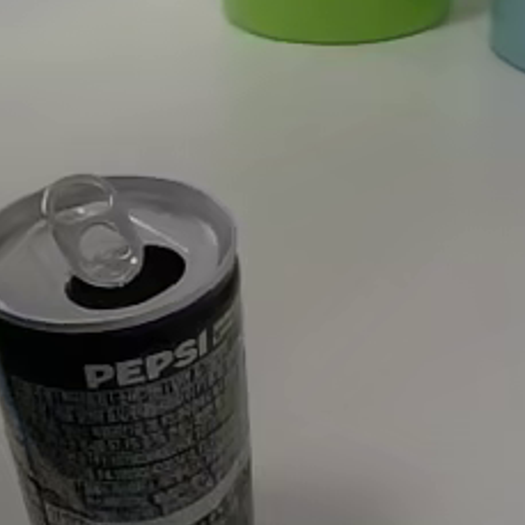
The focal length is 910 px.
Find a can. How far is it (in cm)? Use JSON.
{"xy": [115, 347], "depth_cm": 15.6}
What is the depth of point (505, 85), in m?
0.478
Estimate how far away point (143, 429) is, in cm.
16.8
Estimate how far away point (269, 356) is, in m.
0.303
